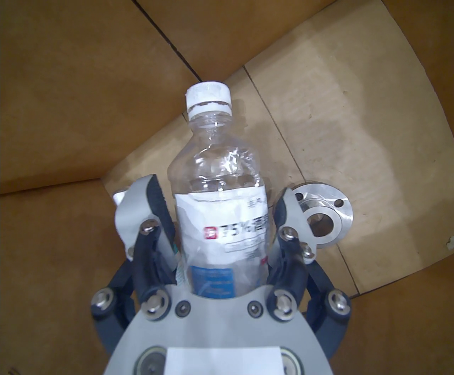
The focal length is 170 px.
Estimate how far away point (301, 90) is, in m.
0.16
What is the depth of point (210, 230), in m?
0.10
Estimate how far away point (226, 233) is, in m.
0.10
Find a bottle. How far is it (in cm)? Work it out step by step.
Position in the image: (216, 183)
Edges: (174, 197), (263, 181)
Apparent size = sqrt((263 - 174)**2 + (197 - 181)**2) = 90 px
Real size ~ 5.9 cm
Distance = focal length * real size / apparent size = 170 * 5.9 / 90 = 11.1 cm
